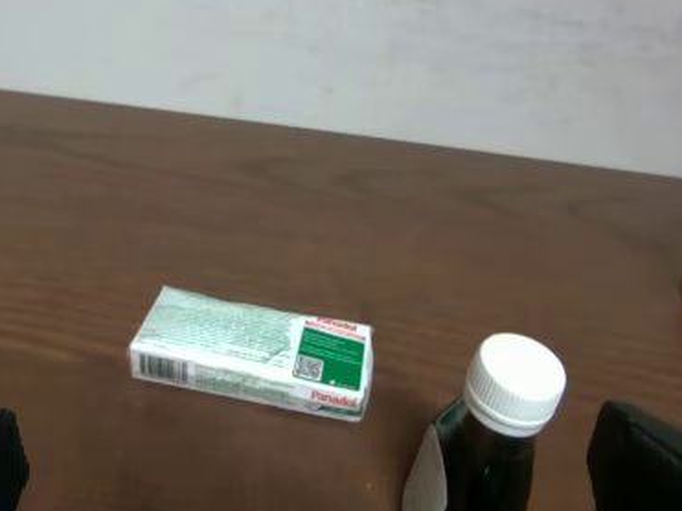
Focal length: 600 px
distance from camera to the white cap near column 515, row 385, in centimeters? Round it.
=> 19 cm.
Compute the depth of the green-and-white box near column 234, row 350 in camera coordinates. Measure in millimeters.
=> Maybe 304 mm.
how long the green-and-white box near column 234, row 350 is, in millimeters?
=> Approximately 121 mm.
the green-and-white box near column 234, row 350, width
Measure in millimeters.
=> I'd estimate 48 mm.
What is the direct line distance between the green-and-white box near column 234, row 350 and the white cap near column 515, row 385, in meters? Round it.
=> About 0.15 m, straight-line.
